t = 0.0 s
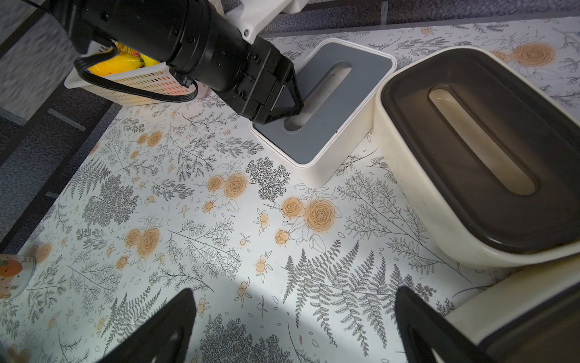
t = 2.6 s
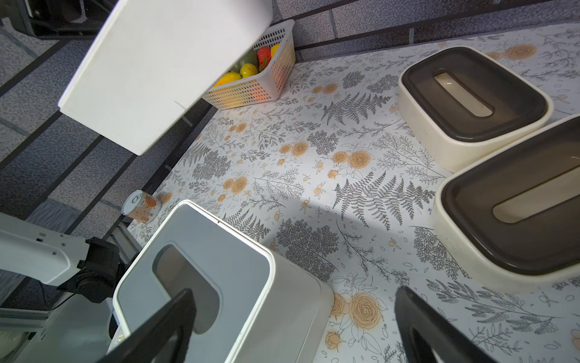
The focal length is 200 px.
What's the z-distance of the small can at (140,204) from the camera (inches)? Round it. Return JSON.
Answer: {"value_in": 22}
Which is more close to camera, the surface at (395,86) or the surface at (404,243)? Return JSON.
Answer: {"value": "surface at (404,243)"}
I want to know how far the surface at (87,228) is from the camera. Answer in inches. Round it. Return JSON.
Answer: {"value_in": 25}
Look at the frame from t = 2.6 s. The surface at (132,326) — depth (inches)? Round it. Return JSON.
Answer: {"value_in": 8}
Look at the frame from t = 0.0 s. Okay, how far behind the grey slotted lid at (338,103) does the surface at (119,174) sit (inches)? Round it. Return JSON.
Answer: {"value_in": 7}
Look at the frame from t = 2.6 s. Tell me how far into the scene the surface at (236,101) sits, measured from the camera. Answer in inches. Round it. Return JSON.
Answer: {"value_in": 27}
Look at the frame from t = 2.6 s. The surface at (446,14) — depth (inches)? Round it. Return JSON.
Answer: {"value_in": 18}
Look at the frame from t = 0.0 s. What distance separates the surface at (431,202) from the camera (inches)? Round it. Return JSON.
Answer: {"value_in": 7}
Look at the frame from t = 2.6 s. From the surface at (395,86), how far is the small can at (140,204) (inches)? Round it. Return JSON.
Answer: {"value_in": 27}
